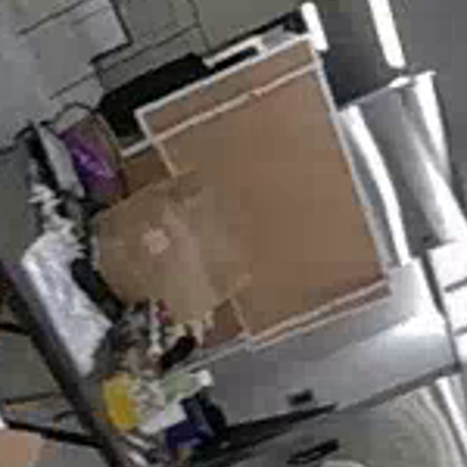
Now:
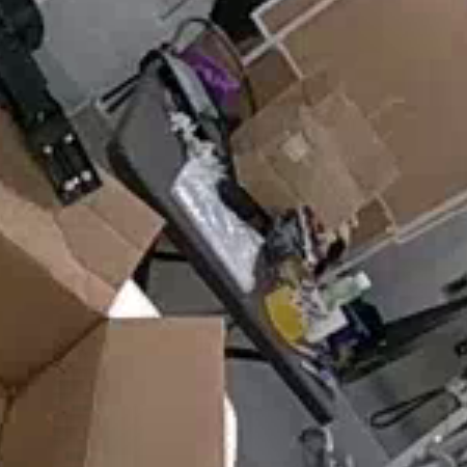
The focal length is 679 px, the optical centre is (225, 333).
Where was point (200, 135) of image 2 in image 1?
[61, 211]
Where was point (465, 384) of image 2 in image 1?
out of view
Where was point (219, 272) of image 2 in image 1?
[58, 351]
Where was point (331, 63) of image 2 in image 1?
[199, 166]
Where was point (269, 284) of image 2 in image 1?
[109, 371]
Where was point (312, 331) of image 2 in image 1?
[148, 422]
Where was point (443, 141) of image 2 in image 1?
[299, 260]
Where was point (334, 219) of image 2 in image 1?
[186, 315]
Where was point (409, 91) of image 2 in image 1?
[273, 210]
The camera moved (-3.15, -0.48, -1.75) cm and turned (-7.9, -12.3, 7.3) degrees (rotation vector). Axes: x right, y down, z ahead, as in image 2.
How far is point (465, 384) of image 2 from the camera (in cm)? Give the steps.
In image 1: out of view, so can't triangulate
Depth ≈ 349.1 cm
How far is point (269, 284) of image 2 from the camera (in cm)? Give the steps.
In image 1: (109, 371)
Lens distortion: small
Corrected for the turn = (109, 371) rotated by (7.9, 12.3, -7.3) degrees = (255, 282)
Shift in x = 255 - 269 = -14 px
Pixels from centre = 255 - 225 = 30 px
Depth = (focal length × move right - pixels from centre × move ahead) / shift = (679 × (-3.15) - 30 × (-1.75)) / (-14) = (-2138.85 - (-52.5)) / (-14) = -2086.35 / (-14) = 149.0 cm
